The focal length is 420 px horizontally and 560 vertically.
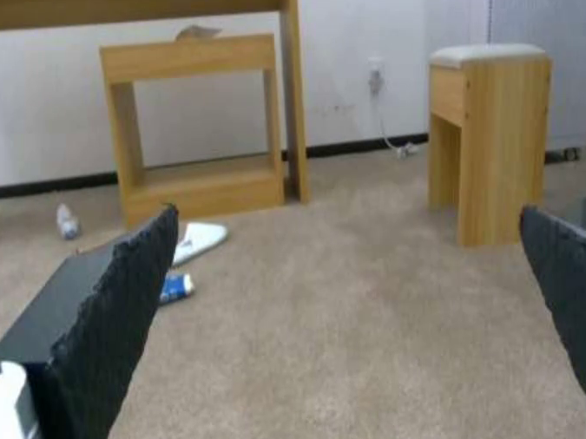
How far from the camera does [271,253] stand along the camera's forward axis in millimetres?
1227

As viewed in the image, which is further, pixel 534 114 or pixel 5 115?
pixel 5 115

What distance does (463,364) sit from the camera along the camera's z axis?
0.745 meters

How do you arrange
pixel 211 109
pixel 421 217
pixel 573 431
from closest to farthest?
pixel 573 431 < pixel 421 217 < pixel 211 109

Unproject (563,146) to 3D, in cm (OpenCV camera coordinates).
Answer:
(118.0, -24.0, 172.9)

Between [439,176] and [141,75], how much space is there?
104.6 cm

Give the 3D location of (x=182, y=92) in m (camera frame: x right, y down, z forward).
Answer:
(-0.533, -0.465, 2.059)

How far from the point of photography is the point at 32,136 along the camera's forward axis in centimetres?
200.0

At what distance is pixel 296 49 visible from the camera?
4.756ft

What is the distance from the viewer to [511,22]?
156.7cm

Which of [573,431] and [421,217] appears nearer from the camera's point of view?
[573,431]

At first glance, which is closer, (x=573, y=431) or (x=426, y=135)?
(x=573, y=431)

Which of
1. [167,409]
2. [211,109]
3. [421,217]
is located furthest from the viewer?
[211,109]

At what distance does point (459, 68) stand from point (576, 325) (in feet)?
3.613

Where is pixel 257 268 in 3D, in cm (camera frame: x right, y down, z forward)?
(-9.6, 10.2, 115.8)

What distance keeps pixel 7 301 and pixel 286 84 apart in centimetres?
103.9

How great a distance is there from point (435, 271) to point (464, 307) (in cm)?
15.5

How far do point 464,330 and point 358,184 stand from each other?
94.9 cm

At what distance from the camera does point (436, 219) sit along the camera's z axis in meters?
1.346

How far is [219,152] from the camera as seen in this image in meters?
2.131

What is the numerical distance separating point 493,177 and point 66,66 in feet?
6.114

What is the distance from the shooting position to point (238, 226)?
56.70 inches

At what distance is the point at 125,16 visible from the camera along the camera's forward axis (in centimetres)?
170.8
